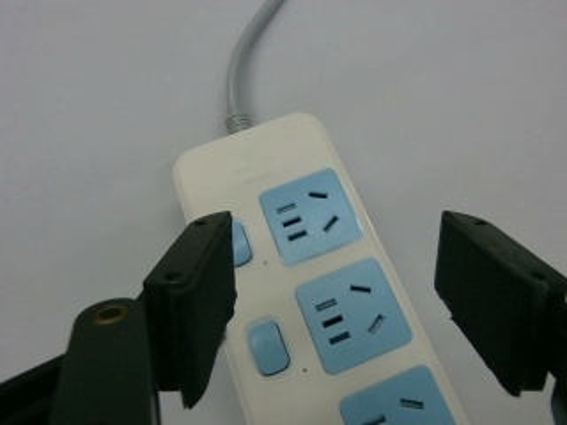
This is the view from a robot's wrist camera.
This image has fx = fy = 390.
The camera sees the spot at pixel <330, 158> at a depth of 16.5 centimetres.
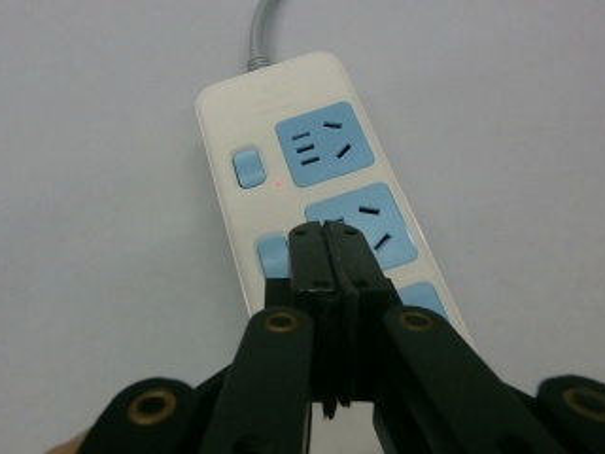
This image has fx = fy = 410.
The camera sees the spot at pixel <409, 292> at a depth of 14.5 centimetres.
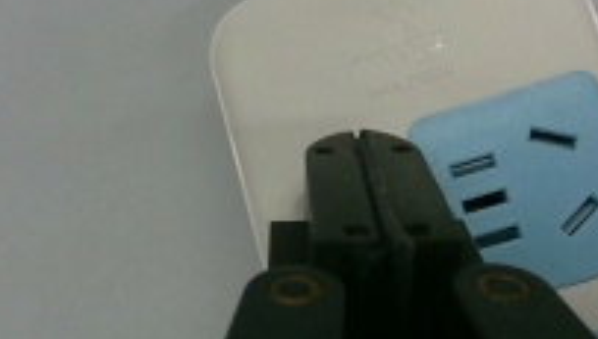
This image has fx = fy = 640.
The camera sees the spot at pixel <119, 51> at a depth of 15.6 centimetres.
